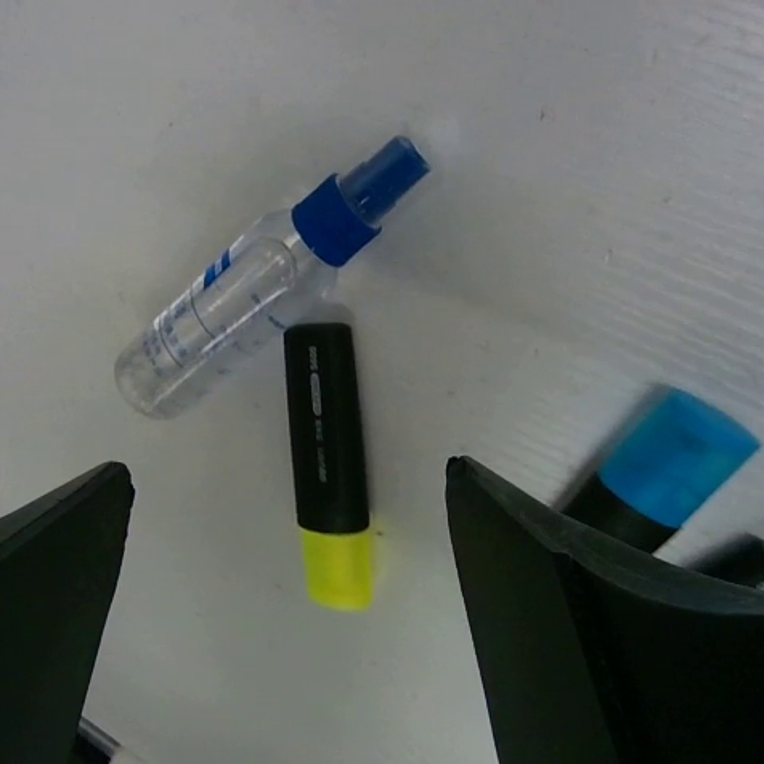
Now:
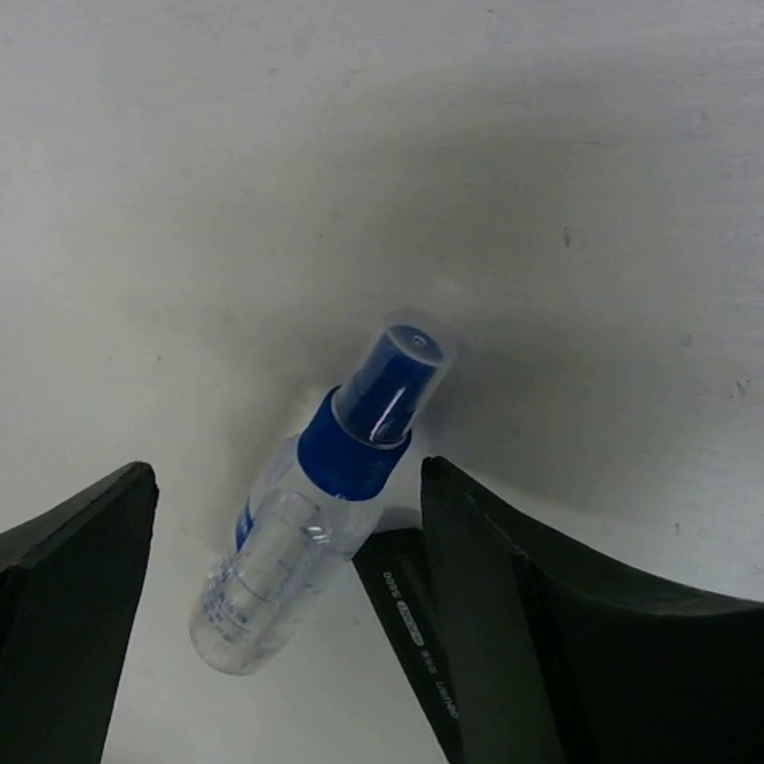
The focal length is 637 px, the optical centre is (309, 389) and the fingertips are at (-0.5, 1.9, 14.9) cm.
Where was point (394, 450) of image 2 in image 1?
[369, 229]
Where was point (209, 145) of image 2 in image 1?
out of view
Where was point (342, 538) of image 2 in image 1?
[299, 294]
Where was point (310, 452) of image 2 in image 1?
[303, 212]
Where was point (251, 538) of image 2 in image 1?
[222, 278]
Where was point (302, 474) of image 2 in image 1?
[291, 227]
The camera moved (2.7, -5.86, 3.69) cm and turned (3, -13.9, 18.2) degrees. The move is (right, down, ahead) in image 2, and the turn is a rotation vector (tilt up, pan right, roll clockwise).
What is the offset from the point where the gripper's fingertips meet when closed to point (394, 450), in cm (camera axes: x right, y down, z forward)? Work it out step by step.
In image 1: (369, 229)
Lens distortion: small
Without the rotation = (369, 229) rotated by (-3, 13.9, -18.2) degrees = (476, 222)
Parallax in y = 222 - 450 = -228 px
Pixels from centre = 222 - 389 = -167 px
Depth = (focal length * move down - pixels from centre * move ahead) / parallax = (637 * (-5.86) - (-167) * 3.69) / (-228) = (-3732.82 - (-616.23)) / (-228) = -3116.59 / (-228) = 13.7 cm
Right of the camera = (x - centre x) * depth / focal length = (394 - 309) * 13.7 / 637 = 1.8 cm
Down from the camera = (y - centre y) * depth / focal length = (450 - 389) * 13.7 / 637 = 1.3 cm
From the fingertips = (right, down, depth) - fingertips = (1.8, 1.3, 13.7) - (-0.5, 1.9, 14.9) = (2.3, -0.6, -1.2) cm
Is that point where the fingertips would close? maybe
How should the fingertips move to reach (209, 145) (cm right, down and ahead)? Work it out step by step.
In image 1: out of view, so can't triangulate
Depth by eye ≈ 14.7 cm
Right of the camera = (x - centre x) * depth / focal length = (209 - 309) * 14.7 / 637 = -2.3 cm
Down from the camera = (y - centre y) * depth / focal length = (145 - 389) * 14.7 / 637 = -5.6 cm
From the fingertips = (right, down, depth) - fingertips = (-2.3, -5.6, 14.7) - (-0.5, 1.9, 14.9) = (-1.8, -7.5, -0.2) cm
Is that point where the fingertips would close? no
